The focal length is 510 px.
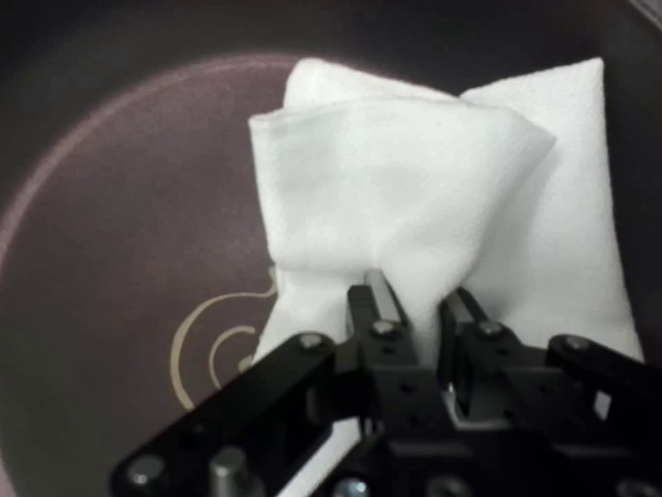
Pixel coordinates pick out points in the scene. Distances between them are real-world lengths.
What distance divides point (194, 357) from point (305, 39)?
12.8 cm

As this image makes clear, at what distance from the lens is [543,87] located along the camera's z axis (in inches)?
6.30

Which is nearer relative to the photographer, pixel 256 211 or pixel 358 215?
pixel 358 215

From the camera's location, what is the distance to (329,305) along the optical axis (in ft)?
0.557

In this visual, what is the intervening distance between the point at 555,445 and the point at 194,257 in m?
0.146

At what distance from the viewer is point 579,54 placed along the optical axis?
0.161 m

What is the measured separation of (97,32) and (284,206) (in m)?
0.096

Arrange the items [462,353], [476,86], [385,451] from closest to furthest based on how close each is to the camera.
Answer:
[385,451], [462,353], [476,86]

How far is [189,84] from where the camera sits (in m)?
0.195

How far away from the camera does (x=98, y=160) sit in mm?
198

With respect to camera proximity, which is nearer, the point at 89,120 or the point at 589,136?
the point at 589,136

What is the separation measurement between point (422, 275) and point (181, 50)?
0.413 feet

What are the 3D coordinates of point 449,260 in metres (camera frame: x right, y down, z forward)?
(0.034, 0.003, 0.147)

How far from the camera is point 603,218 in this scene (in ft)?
0.528

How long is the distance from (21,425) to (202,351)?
80 millimetres

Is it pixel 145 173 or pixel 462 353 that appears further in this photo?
pixel 145 173

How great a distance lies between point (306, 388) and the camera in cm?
11.6

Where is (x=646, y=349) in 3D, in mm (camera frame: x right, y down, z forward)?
(104, 33, 172)

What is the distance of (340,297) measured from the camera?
16.9cm

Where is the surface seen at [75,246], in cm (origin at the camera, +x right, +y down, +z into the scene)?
(-10.3, -0.1, 19.9)

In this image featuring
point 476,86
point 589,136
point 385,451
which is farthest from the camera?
point 476,86

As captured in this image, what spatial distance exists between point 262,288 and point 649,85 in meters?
0.140

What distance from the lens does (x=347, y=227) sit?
0.527ft
